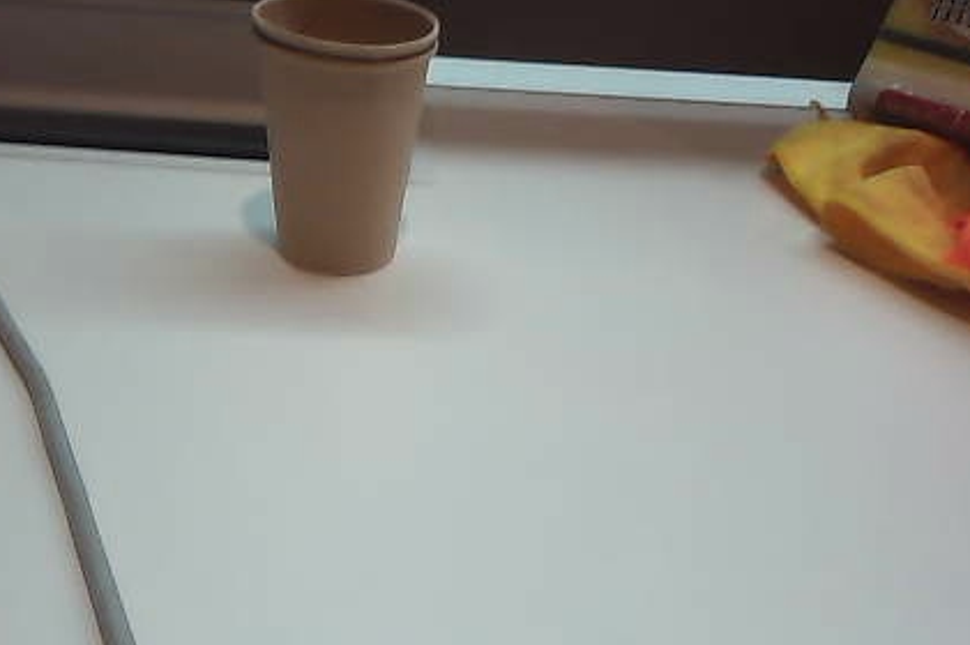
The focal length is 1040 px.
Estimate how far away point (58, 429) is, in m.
0.35
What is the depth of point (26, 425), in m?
0.35
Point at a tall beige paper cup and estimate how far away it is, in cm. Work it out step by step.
Pixel: (344, 130)
Opposite edges: (268, 133), (418, 133)
Size in pixels = 418 - 268 = 150 px
Physical size: about 6.1 cm
Distance = focal length * physical size / size in pixels = 1040 * 6.1 / 150 = 42.3 cm
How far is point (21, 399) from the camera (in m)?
0.37
